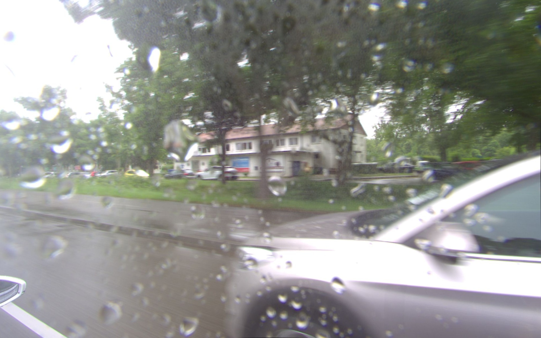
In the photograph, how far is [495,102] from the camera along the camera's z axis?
14.4 meters

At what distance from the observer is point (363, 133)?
156ft

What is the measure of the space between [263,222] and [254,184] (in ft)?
40.9

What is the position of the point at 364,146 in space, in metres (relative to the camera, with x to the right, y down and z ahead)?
(16.10, -4.58, 47.75)

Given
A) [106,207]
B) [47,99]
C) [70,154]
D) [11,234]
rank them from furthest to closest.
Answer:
[70,154] > [47,99] > [106,207] > [11,234]

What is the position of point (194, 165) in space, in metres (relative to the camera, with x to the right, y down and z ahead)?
(-11.76, -1.30, 42.47)

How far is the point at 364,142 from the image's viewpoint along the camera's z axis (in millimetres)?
47727

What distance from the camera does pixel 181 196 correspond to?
12.3m

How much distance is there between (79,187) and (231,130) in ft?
39.1

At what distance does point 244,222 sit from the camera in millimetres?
7151

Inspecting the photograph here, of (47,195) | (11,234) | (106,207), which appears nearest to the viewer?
(11,234)

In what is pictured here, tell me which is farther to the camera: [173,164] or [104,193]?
[173,164]

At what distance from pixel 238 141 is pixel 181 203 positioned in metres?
38.9

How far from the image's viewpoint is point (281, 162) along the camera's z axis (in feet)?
114

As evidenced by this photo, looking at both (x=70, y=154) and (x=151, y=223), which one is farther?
(x=70, y=154)

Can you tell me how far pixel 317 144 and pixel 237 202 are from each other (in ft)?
104

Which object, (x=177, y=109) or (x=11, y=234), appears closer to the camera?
(x=11, y=234)

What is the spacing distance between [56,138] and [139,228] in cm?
2007

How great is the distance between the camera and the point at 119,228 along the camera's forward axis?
296 inches

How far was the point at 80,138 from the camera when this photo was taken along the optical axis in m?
31.3

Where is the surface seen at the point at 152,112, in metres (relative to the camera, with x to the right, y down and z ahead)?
(-10.65, -5.32, 24.78)

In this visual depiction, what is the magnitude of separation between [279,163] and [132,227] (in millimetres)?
25904

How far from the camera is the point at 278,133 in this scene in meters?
9.52
